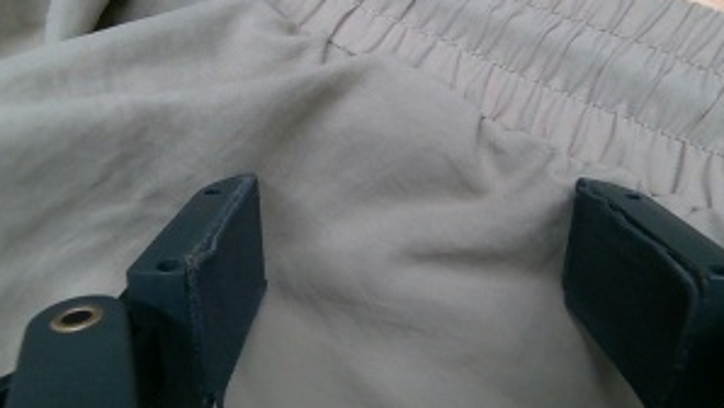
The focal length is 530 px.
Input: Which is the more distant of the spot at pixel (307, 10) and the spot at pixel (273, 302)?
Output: The spot at pixel (307, 10)
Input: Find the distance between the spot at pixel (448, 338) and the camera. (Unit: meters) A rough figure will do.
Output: 0.09m
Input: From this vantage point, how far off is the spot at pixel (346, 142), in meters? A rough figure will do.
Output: 0.12m
